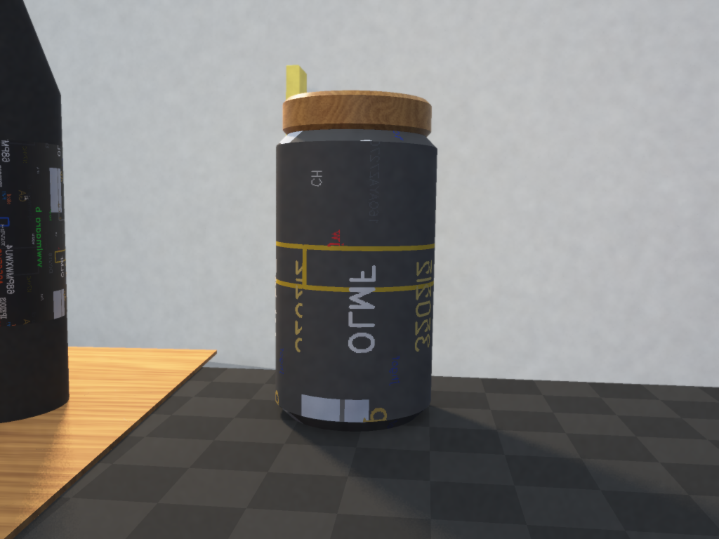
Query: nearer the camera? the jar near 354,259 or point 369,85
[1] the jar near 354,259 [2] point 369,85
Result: 1
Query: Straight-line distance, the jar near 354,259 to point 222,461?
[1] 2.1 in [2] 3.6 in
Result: 2
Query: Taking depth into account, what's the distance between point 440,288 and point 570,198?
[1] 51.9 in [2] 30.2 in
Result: 2
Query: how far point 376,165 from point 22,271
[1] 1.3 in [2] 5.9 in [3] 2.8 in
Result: 2
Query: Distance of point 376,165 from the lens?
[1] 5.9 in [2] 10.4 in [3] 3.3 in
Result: 2
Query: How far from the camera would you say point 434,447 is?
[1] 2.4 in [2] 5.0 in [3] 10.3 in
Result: 3
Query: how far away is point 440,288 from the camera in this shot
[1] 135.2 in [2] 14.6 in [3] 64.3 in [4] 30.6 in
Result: 1
